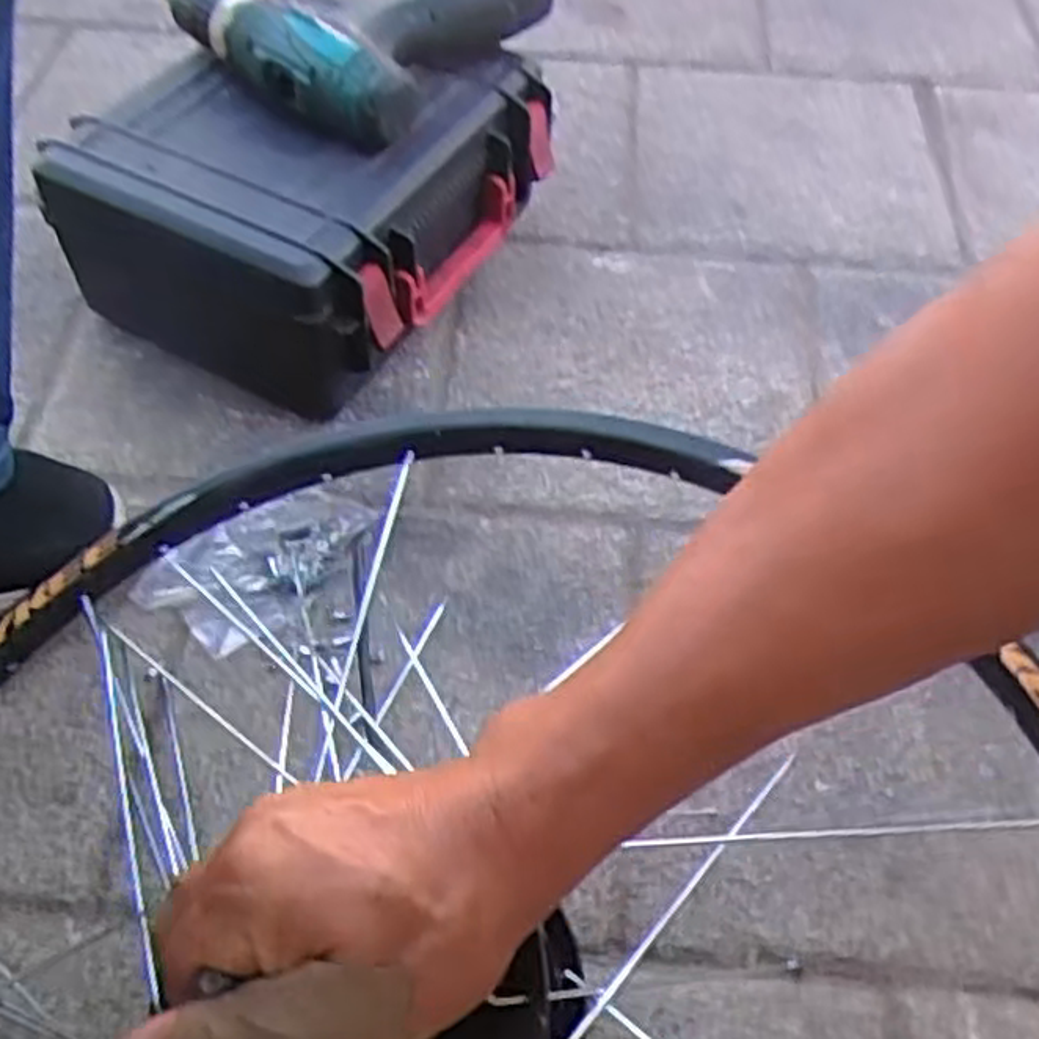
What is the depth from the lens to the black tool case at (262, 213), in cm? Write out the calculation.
Edge pixels: (32, 167), (553, 167)
Actual span parallel to the image plane ≈ 33.8 cm
Span in the image = 553 − 32 = 521 px
Focal length ≈ 1070 px
Depth = focal length × actual span ÷ span in the image = 1070 × 33.8 ÷ 521 = 69.4 cm
